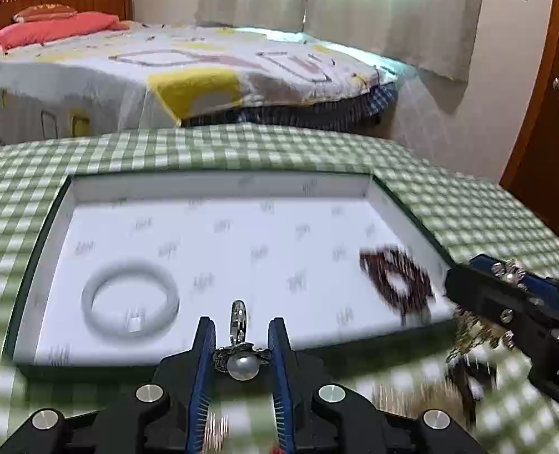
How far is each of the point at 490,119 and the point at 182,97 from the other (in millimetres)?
1556

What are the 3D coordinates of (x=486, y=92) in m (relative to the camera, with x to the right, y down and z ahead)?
(1.046, -0.673, 1.393)

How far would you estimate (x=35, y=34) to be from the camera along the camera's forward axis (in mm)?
1347

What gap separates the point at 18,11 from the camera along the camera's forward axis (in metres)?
1.459

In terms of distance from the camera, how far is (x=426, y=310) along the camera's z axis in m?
0.266

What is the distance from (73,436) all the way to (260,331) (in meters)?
0.173

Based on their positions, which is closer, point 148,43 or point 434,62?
point 148,43

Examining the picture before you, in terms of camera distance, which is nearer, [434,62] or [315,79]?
[315,79]

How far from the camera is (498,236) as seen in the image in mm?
412

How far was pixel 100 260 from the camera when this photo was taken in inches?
9.76

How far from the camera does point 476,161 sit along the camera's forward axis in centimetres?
157.0

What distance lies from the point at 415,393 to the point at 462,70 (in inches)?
66.08

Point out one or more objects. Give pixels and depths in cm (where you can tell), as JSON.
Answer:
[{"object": "white bangle", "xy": [130, 297]}, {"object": "bed", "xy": [187, 75], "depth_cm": 57.1}, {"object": "dark red bead bracelet", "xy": [397, 278]}, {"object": "green jewelry tray", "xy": [109, 369], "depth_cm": 15.1}, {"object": "small silver pearl pendant", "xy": [240, 365], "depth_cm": 11.0}]

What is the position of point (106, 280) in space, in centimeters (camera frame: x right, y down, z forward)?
(-12.9, 3.9, 23.1)

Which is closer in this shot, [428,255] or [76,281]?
[76,281]

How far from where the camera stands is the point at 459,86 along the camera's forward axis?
4.757 feet

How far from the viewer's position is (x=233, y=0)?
1747 mm

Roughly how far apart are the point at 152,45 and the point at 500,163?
5.490 feet
